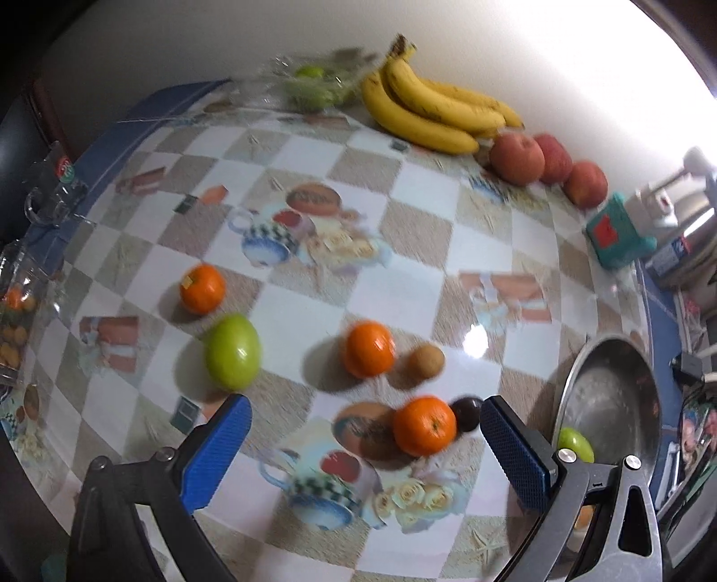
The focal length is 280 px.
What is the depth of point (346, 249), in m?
0.221
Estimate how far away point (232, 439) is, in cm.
8.7
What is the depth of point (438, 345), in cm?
20.2
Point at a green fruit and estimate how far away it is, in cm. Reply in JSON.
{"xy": [232, 348], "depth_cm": 15.0}
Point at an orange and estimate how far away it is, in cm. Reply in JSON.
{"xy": [369, 348], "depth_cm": 16.2}
